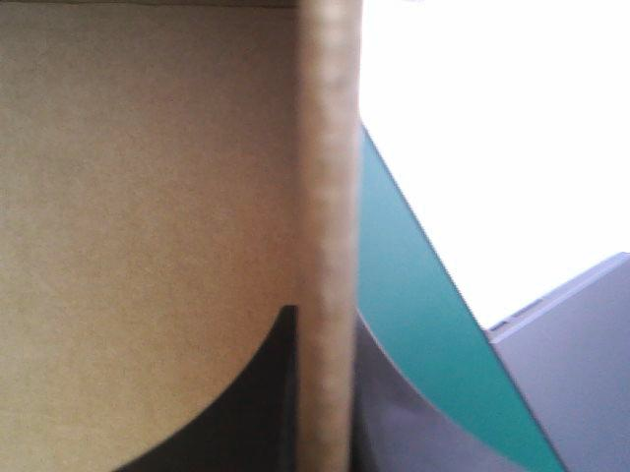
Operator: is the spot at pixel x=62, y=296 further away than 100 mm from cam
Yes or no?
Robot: Yes
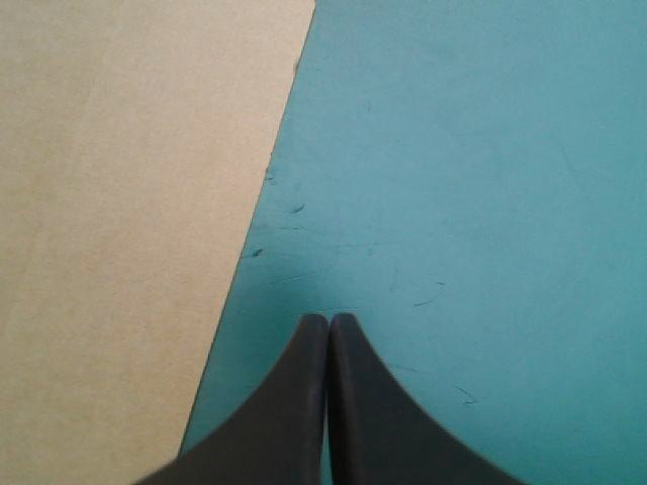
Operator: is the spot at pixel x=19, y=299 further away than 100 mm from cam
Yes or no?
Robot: Yes
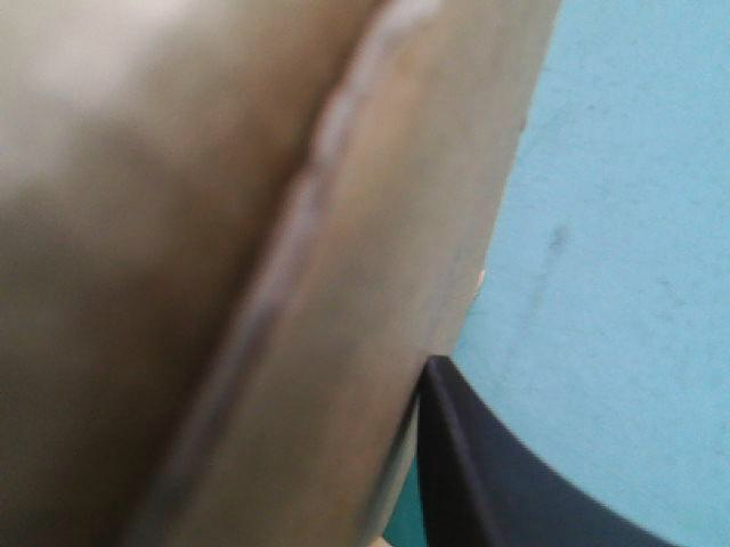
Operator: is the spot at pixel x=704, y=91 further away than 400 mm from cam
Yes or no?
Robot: No
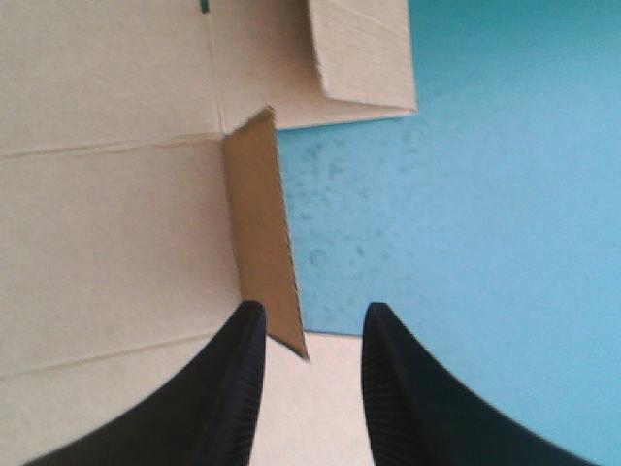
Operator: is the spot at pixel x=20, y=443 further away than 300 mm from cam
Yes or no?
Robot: No
